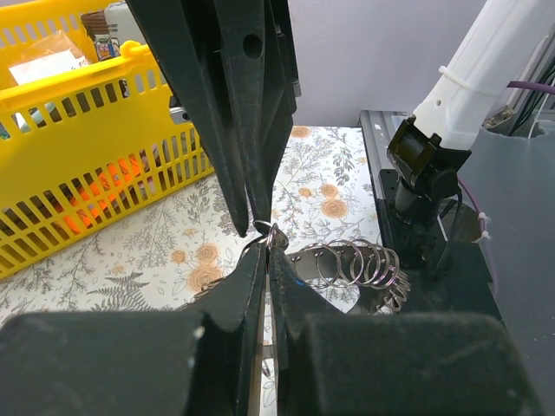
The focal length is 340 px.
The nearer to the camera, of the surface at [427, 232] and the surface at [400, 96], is the surface at [427, 232].
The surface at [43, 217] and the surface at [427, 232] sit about 50.7 cm from each other.
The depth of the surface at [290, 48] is 17.5 cm.
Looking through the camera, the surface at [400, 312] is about 40.2 cm away.
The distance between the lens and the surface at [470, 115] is 36.5 cm.
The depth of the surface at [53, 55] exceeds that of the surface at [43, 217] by 10.0 cm.
